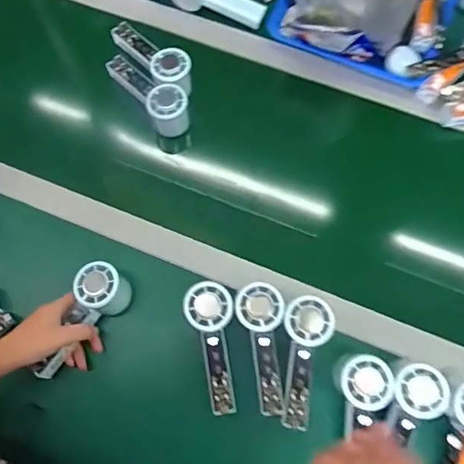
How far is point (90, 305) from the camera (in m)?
0.560
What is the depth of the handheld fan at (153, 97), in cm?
69.5
